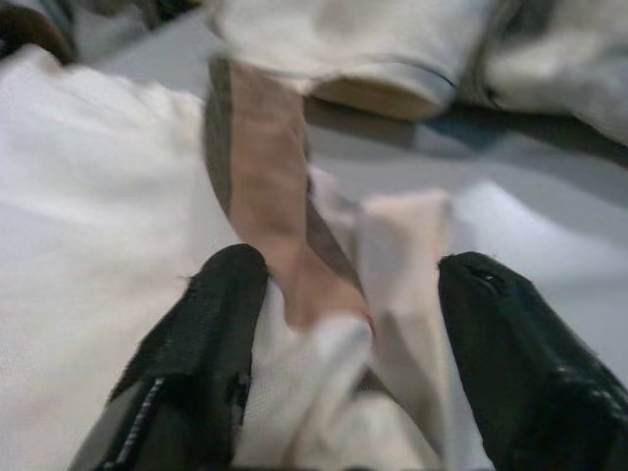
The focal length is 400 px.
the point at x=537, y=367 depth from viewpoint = 62 millimeters
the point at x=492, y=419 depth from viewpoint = 73 millimeters
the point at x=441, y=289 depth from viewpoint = 96 millimeters
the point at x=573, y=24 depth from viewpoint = 170 millimeters
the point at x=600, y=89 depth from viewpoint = 155 millimeters
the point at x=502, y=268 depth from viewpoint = 85 millimeters
